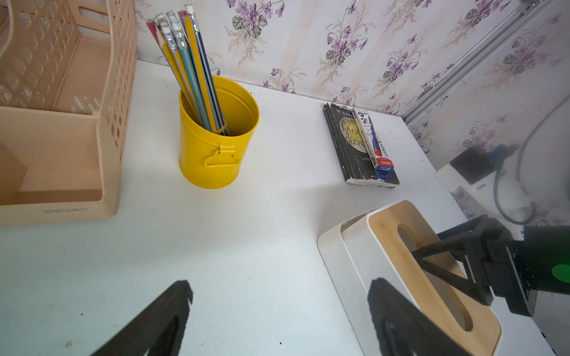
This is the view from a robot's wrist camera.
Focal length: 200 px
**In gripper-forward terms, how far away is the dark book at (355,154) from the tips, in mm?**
around 372 millimeters

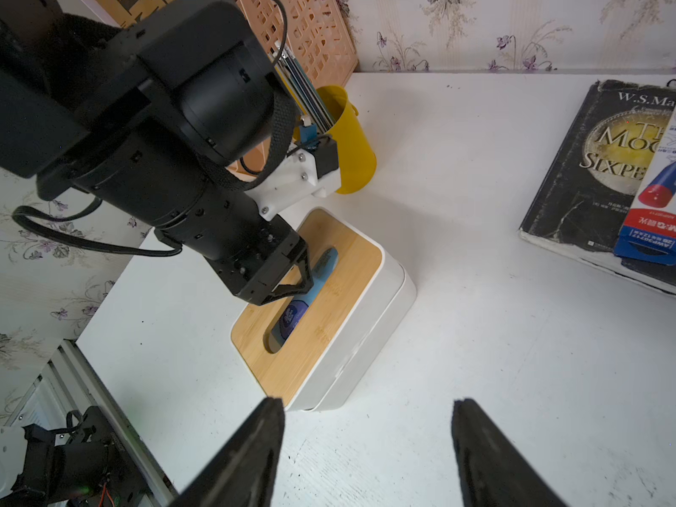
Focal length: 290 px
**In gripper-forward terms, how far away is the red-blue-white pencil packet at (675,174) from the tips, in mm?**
around 217 millimeters

